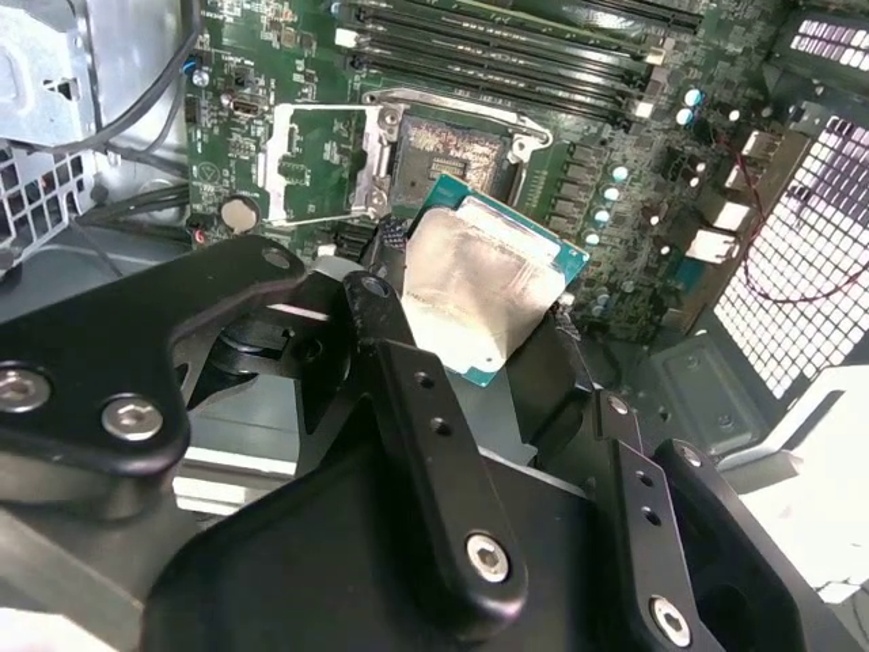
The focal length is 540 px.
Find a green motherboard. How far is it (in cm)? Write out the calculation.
Position in the image: (327, 112)
Edge pixels: (192, 171), (717, 171)
Size in the image = 717 - 192 = 525 px
Actual size: about 29.3 cm
Distance from the camera = focal length * actual size / size in the image = 540 * 29.3 / 525 = 30.1 cm
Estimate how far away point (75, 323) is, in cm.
6.7
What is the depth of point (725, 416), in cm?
25.7
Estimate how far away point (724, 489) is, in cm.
10.3
